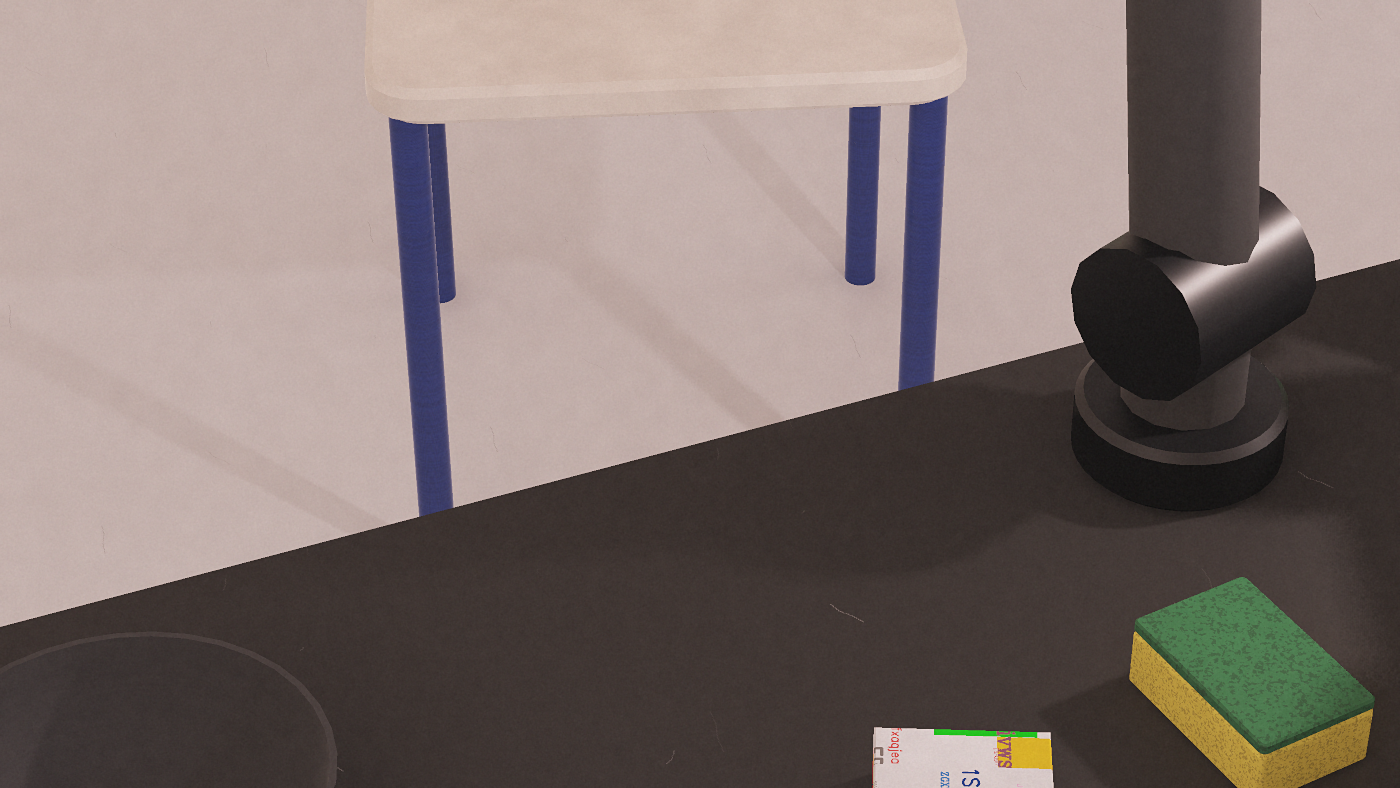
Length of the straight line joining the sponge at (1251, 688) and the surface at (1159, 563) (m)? Around 0.13 m, point to point.
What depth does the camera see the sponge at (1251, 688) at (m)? I'd say 1.34 m.
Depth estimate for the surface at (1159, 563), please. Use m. The depth is 1.46 m.
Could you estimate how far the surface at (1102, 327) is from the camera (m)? 1.47 m or so.
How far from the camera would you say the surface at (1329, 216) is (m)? 2.95 m from the camera.
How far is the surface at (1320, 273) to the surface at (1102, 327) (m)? Estimated: 1.46 m.
